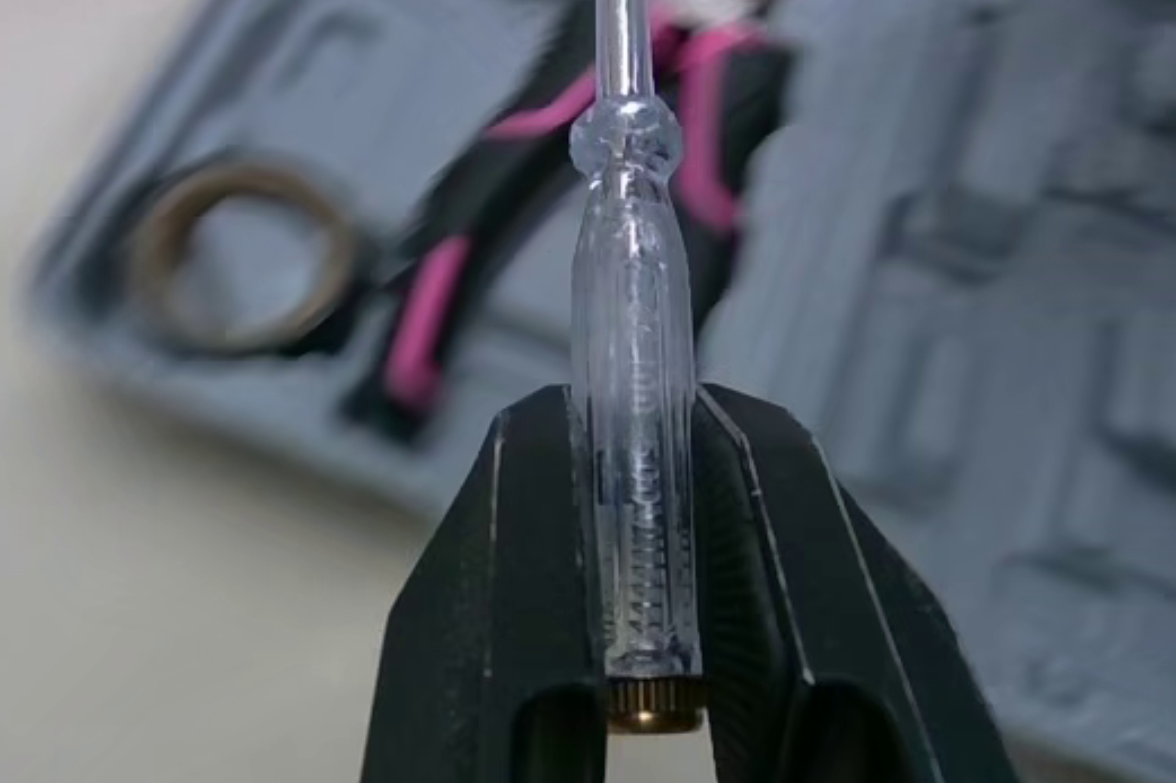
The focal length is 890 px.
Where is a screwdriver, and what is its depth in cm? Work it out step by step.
Pixel: (635, 373)
Opposite edges: (572, 332), (692, 329)
Size in pixels = sqrt((692 - 572)^2 + (332 - 329)^2) = 120 px
Real size: about 1.3 cm
Distance = focal length * real size / size in pixels = 890 * 1.3 / 120 = 9.6 cm
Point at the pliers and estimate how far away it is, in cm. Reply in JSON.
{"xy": [718, 73], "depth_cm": 18.5}
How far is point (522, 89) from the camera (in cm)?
19.3
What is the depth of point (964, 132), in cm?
18.5
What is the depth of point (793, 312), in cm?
16.6
